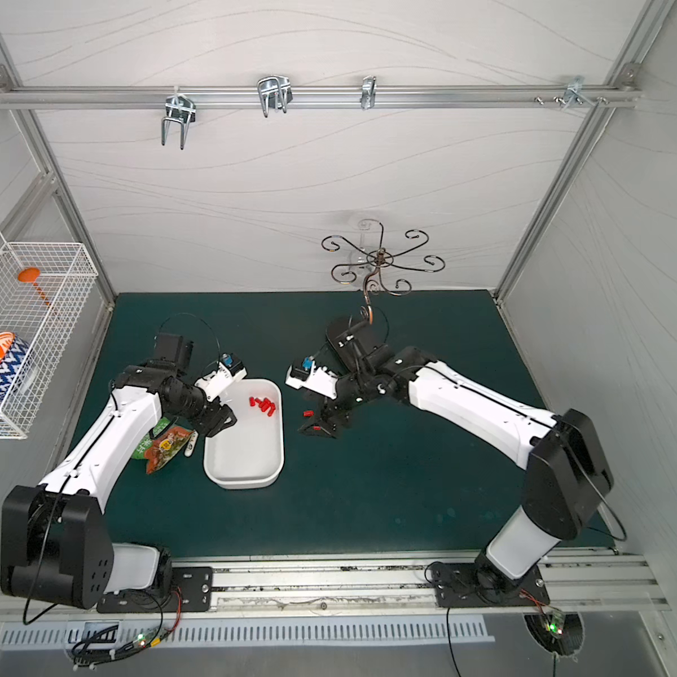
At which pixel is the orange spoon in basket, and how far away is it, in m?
(31, 274), 0.809 m
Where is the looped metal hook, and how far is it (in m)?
(278, 89), 0.772 m
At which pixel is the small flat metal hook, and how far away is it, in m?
(368, 96), 0.795 m
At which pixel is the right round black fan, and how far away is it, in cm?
(561, 632), 72.7 cm
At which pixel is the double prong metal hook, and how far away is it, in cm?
(180, 108), 79.8 cm
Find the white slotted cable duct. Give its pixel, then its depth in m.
(464, 629), 0.718 m
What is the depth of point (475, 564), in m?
0.70
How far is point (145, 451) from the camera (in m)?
0.86
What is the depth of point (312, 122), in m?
0.88
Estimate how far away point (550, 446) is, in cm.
45.6
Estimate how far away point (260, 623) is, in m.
0.72
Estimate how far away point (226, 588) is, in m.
0.76
